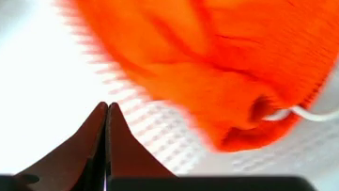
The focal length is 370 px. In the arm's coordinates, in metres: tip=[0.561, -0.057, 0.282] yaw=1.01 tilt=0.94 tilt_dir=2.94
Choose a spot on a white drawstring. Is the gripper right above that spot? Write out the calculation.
White drawstring: pixel (316, 116)
Going straight down, the gripper lands at: (205, 83)
Offset right in the image ~ 0.084 m
Offset up in the image ~ -0.031 m
Image right, in the arm's axes = (cos(yaw), sin(yaw)) = (cos(1.01), sin(1.01)) = (0.532, 0.847)
Image up, in the arm's axes = (-sin(yaw), cos(yaw)) = (-0.847, 0.532)
Move = offset right * image right + offset up * image up = 0.084 * (0.532, 0.847) + (-0.031) * (-0.847, 0.532) = (0.071, 0.055) m
Target = tip + move = (0.561, -0.057) + (0.071, 0.055) = (0.632, -0.002) m
Distance to move = sqrt(0.071**2 + 0.055**2) = 0.090 m
Lined up (within 0.02 m)? 0.090 >= 0.02, so no
